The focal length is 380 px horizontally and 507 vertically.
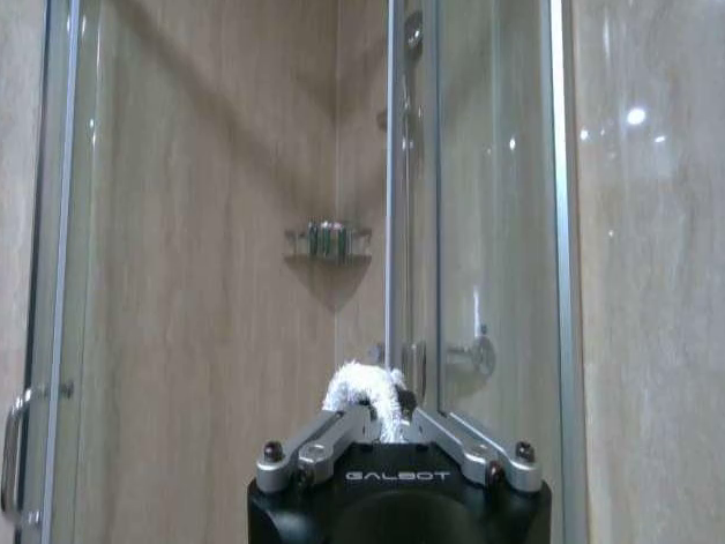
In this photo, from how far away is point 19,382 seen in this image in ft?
2.860

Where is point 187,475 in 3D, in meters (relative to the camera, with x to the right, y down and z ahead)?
(-0.526, 0.459, 1.125)

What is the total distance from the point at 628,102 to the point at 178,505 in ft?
4.435

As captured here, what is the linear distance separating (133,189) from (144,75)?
0.263 m

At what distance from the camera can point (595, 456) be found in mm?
703

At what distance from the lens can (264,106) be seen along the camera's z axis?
1.363 meters

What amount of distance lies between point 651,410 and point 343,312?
3.195 ft

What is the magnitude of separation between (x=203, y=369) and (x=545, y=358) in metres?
0.975

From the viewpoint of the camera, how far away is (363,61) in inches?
56.27

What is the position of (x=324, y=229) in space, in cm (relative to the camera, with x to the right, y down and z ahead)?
(-13.5, -11.5, 136.9)

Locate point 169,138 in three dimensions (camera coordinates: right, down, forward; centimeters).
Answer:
(-58.9, -30.5, 115.2)

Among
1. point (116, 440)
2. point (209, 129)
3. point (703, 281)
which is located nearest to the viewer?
point (703, 281)

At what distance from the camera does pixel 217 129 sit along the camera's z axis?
4.109ft

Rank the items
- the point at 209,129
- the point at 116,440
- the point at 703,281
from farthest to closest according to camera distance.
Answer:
the point at 209,129 > the point at 116,440 > the point at 703,281

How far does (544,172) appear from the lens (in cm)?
70.8

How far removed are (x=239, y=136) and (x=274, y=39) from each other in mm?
327

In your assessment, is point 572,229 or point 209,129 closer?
point 572,229

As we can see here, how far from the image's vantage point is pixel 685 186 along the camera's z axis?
633 millimetres

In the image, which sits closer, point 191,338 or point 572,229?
point 572,229

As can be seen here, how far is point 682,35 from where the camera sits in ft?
2.111

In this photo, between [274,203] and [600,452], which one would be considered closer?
[600,452]

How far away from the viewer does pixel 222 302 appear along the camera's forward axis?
1.227m

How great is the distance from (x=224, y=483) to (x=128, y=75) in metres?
0.963
